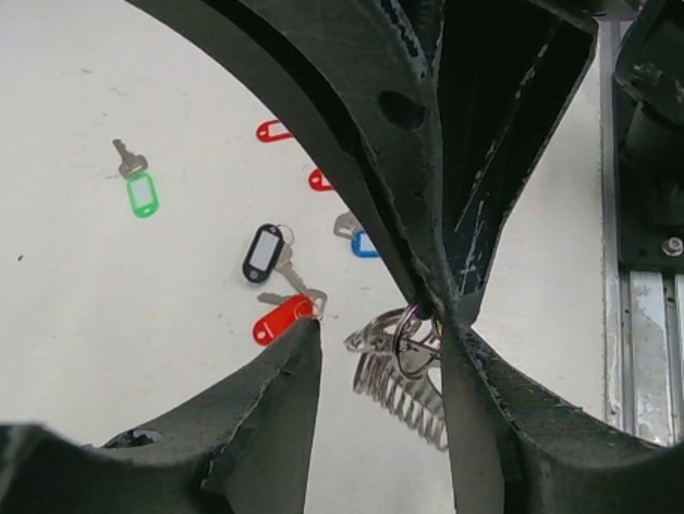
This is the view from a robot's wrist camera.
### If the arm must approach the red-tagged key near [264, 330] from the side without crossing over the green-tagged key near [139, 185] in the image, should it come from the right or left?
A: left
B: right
B

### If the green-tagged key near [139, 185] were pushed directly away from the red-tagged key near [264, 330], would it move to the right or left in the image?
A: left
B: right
A

